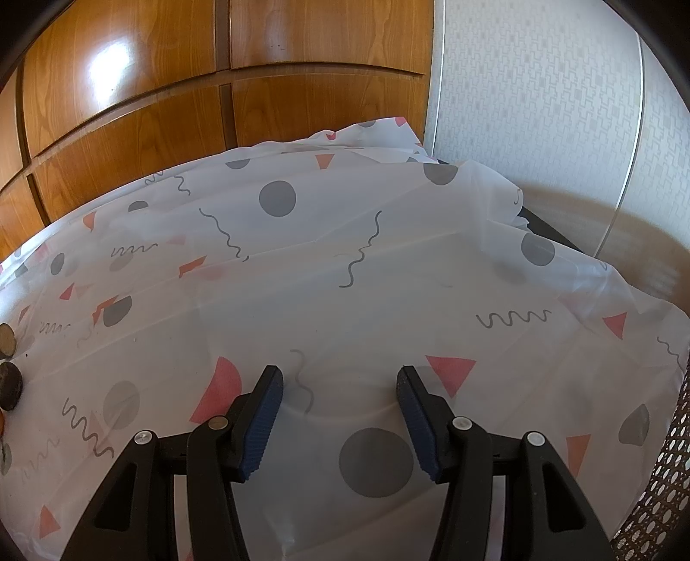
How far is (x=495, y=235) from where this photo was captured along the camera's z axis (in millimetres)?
188

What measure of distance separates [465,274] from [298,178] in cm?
15.1

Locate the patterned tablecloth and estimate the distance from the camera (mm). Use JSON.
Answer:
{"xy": [345, 268], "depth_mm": 180}

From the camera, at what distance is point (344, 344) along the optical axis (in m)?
0.139

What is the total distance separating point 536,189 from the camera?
1.000 feet

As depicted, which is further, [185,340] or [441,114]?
[441,114]

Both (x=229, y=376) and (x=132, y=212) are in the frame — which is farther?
(x=132, y=212)

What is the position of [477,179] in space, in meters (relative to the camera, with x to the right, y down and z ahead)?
(0.118, -0.103, 0.186)

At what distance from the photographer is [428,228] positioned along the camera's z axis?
0.674ft

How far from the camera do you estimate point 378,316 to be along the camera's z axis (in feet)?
0.502

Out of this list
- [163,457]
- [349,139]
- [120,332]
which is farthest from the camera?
[349,139]

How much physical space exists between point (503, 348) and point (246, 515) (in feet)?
0.519

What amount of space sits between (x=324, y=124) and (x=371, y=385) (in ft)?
1.429

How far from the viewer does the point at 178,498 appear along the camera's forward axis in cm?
7.5

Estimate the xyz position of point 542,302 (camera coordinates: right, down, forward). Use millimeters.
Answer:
(159, 1, 163)

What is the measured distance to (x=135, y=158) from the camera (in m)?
0.278

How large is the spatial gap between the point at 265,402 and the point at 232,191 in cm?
18.8

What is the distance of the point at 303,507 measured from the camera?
0.263ft
